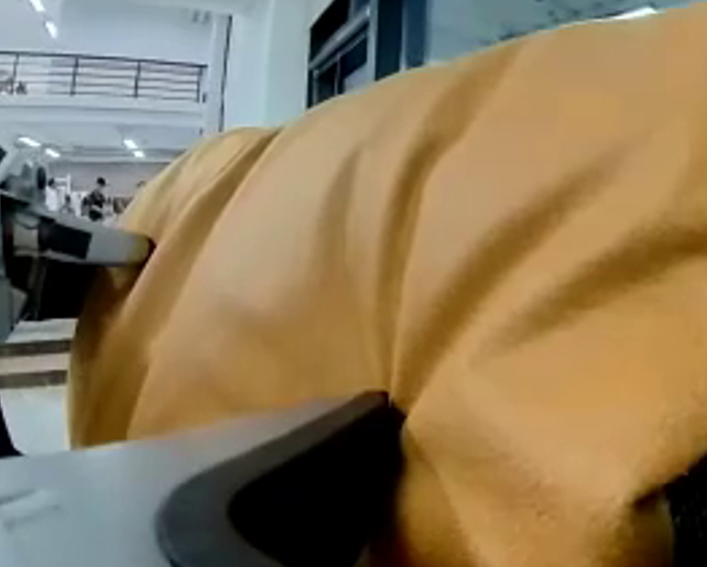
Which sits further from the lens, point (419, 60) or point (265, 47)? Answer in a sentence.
Point (265, 47) is farther.
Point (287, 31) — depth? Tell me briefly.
About 2.24 m.
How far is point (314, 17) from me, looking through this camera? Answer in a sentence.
I'd estimate 2.11 m.
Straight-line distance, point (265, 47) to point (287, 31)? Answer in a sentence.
They're about 0.16 m apart.
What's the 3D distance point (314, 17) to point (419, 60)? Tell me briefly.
Around 0.94 m, point to point.
